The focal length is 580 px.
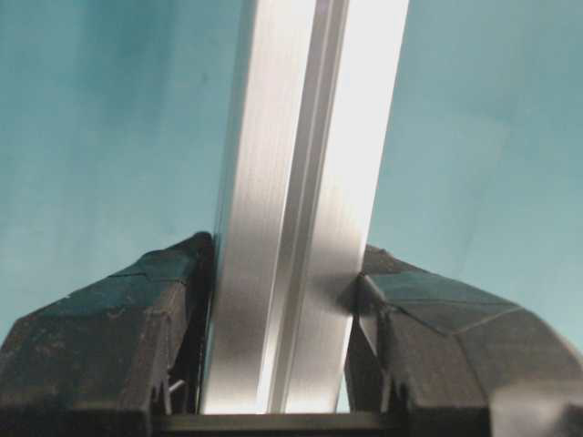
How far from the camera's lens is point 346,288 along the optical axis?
0.398 ft

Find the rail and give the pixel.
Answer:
[301,201]

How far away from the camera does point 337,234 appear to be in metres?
0.119

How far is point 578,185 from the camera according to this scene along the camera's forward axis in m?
0.370
